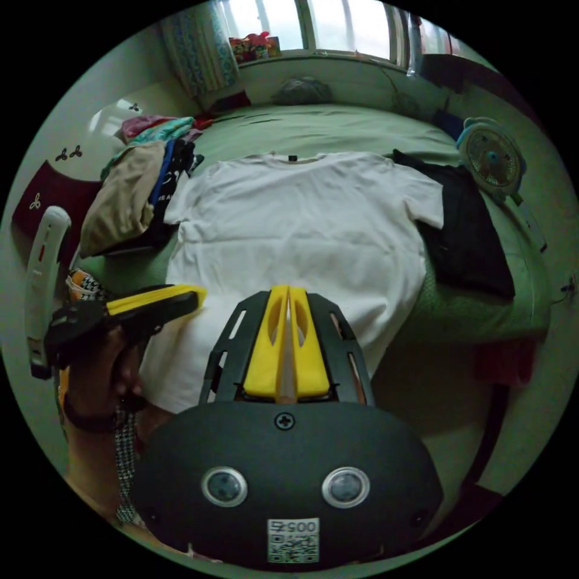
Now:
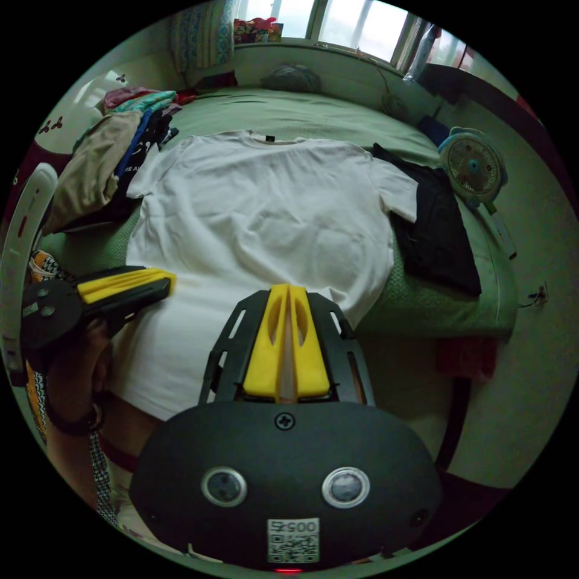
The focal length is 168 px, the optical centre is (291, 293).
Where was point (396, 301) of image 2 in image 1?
[430, 312]
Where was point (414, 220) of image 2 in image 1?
[441, 226]
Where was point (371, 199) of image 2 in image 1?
[398, 208]
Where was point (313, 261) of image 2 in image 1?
[346, 278]
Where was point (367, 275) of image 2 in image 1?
[401, 287]
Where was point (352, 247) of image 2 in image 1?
[384, 260]
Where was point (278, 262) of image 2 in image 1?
[313, 281]
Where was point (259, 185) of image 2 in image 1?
[288, 206]
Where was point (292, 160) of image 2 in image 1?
[316, 177]
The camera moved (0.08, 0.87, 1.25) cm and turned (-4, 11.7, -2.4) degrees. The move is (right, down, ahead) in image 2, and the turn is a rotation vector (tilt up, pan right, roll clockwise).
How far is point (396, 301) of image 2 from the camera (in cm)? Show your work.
Match in image 1: (430, 312)
Lens distortion: too large to triangulate
Depth by eye ~ 25.5 cm
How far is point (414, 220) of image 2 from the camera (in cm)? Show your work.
Match in image 1: (441, 226)
Lens distortion: too large to triangulate
Depth by eye ~ 26.0 cm
